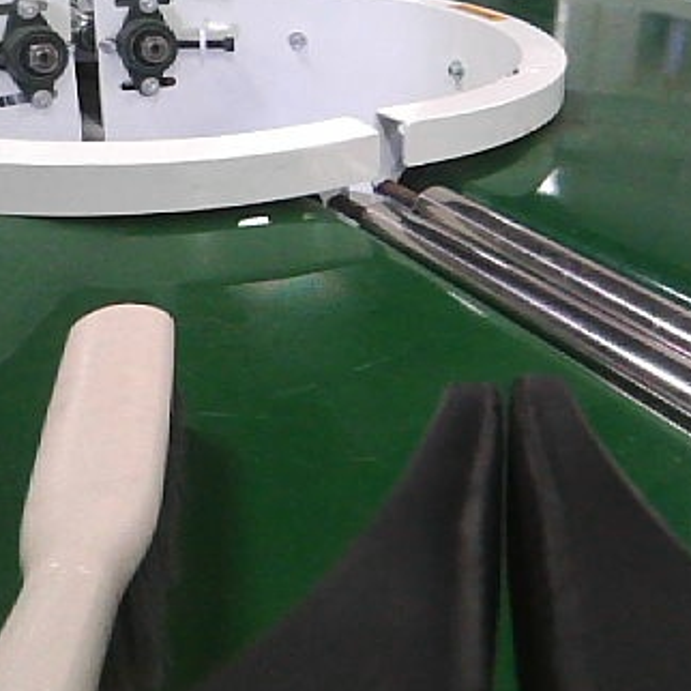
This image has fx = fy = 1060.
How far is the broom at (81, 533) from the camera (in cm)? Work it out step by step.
Actual size: about 3.7 cm
Edges: (22, 516), (146, 552)
Size in the image = sqrt((146 - 22)^2 + (552 - 516)^2) = 129 px
Distance = focal length * actual size / size in the image = 1060 * 3.7 / 129 = 30.4 cm
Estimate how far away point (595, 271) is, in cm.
60.0
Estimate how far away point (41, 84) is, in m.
1.044
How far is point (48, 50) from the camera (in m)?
1.033
